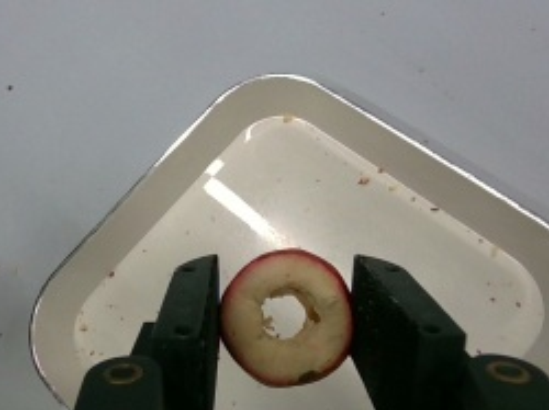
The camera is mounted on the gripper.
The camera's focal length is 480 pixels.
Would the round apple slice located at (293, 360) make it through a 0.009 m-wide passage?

No

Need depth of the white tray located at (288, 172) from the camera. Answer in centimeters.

The camera is 19.0 cm from the white tray located at (288, 172).

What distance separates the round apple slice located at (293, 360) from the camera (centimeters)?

About 8.1 cm.

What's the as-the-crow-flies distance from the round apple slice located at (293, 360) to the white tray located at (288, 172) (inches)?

4.8 in or so.

